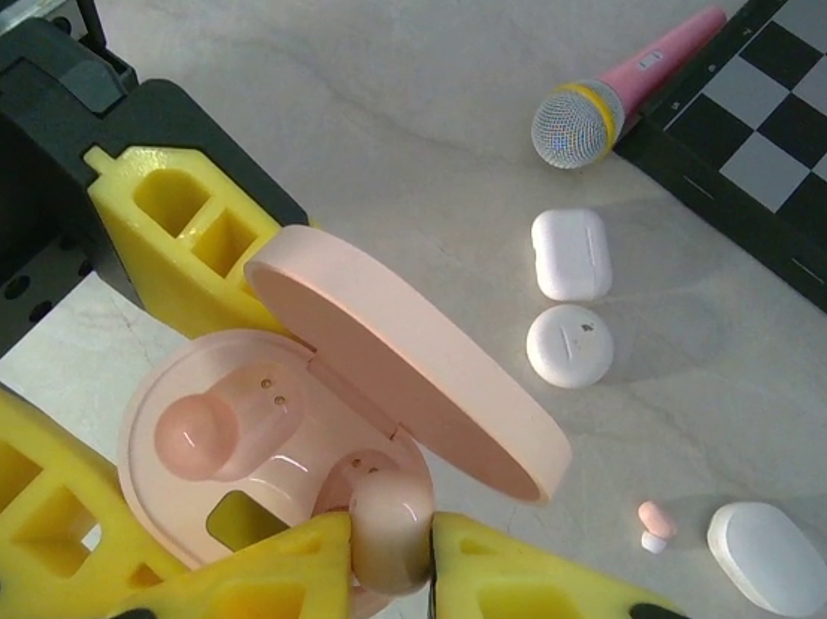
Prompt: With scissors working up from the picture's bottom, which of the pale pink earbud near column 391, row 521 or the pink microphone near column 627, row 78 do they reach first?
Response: The pale pink earbud

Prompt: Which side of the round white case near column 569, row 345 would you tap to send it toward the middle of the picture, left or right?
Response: Right

